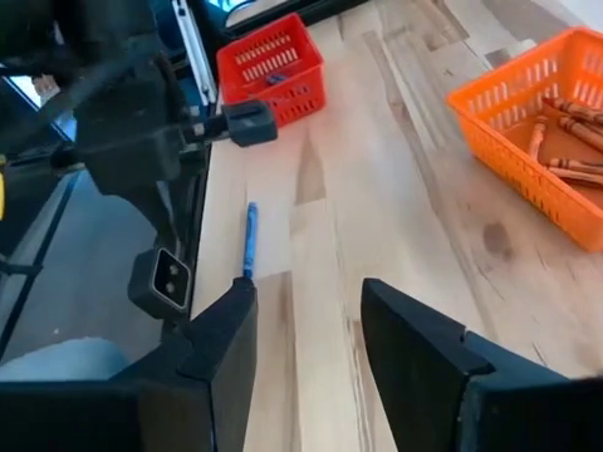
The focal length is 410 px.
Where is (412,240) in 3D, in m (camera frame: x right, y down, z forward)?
(0.085, 0.011, 0.320)

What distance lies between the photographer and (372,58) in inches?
19.39

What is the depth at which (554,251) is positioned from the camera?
0.910 ft

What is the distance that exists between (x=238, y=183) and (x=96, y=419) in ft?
1.343

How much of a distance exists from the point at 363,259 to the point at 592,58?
0.224m

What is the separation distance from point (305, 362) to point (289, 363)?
0.49 inches

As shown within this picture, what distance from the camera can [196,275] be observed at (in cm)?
37.5

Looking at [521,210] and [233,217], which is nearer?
[521,210]

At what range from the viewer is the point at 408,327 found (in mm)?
77

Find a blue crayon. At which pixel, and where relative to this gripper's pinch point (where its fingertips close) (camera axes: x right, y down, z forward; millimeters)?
[249, 240], offset (-52, -5, 264)

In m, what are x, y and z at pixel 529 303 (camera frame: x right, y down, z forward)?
(0.143, 0.049, 0.263)

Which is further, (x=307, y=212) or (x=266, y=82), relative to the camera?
(x=266, y=82)

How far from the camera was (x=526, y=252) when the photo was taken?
283 mm

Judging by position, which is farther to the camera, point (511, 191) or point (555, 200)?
point (511, 191)

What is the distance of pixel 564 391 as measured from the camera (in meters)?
0.043

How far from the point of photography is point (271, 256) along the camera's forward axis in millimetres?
358

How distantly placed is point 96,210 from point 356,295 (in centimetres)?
208.8

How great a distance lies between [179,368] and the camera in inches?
2.33
